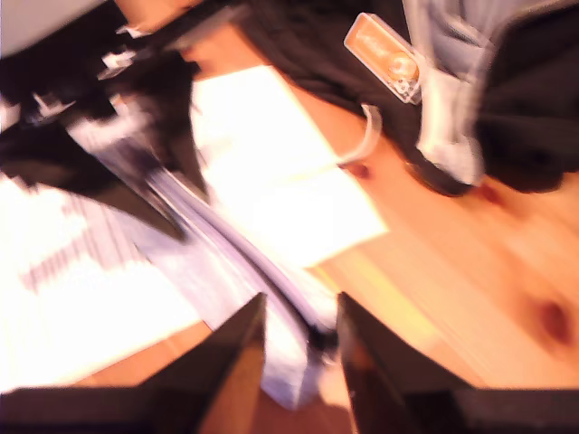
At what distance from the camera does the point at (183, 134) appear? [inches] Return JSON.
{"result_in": 8.1}
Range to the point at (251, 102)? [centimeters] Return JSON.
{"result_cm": 37.2}
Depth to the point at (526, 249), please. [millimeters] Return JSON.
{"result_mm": 312}
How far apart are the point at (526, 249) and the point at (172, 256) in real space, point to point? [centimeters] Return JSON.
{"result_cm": 26.2}
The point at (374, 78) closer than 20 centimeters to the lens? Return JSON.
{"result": false}
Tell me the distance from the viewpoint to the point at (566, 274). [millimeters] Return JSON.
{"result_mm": 303}
